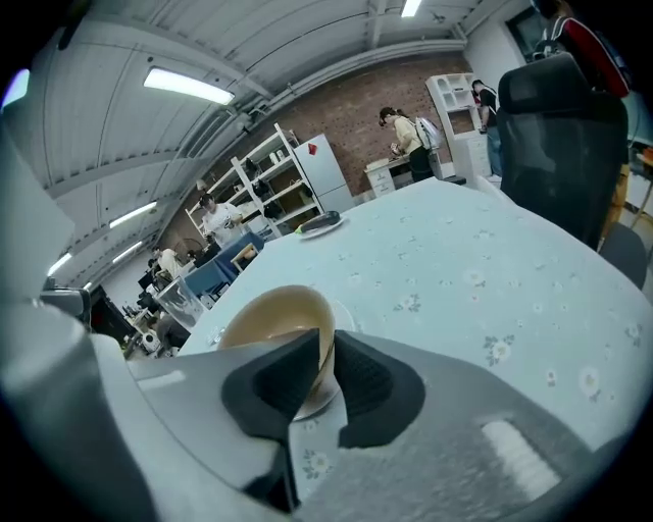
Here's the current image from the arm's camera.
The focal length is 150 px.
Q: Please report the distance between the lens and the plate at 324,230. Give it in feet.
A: Its depth is about 1.4 ft.
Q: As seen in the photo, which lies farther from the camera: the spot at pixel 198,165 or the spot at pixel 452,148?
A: The spot at pixel 198,165 is the more distant one.
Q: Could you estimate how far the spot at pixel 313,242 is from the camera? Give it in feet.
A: Depth: 1.4 ft.
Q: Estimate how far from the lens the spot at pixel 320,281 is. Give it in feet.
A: 0.8 ft or so.
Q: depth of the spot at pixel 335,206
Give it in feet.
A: About 8.1 ft from the camera.
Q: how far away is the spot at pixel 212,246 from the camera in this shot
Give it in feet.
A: It's 4.8 ft away.
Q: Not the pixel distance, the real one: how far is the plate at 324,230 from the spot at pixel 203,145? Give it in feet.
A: About 11.1 ft apart.
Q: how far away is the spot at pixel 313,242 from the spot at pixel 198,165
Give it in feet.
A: About 14.3 ft, straight-line.
